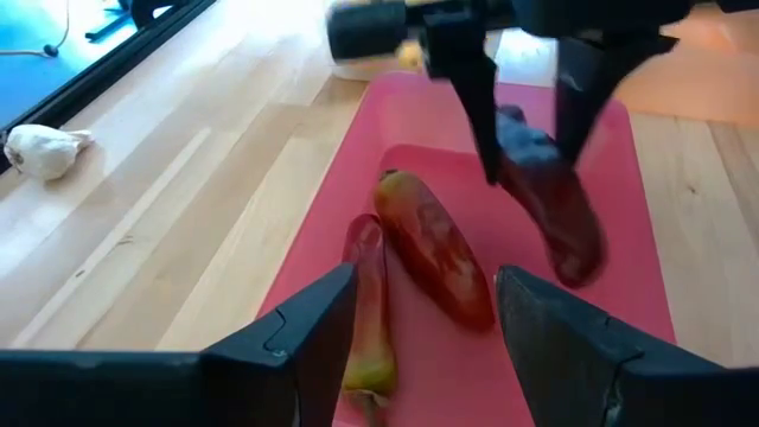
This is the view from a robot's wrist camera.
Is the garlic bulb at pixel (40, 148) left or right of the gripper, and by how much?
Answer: 29.6 cm left
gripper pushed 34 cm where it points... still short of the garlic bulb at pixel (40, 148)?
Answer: nope
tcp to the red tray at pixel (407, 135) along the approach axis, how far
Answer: approx. 25.2 cm
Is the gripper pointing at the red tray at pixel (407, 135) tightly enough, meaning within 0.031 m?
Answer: yep
